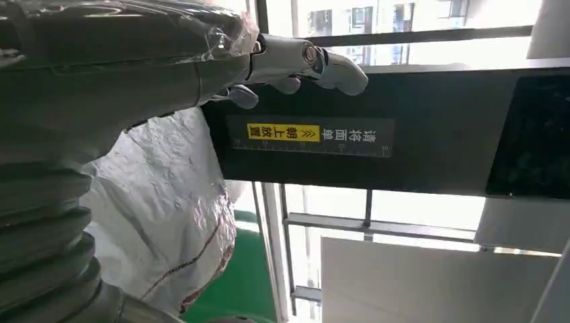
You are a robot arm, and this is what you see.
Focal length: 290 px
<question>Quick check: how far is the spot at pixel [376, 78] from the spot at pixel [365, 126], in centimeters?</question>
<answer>Around 5.5 centimeters, point to point.</answer>
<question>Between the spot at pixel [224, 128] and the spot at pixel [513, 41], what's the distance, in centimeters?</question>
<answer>I get 243.5 centimeters.</answer>
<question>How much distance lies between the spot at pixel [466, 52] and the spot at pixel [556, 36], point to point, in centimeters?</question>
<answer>49.6 centimeters or so.</answer>
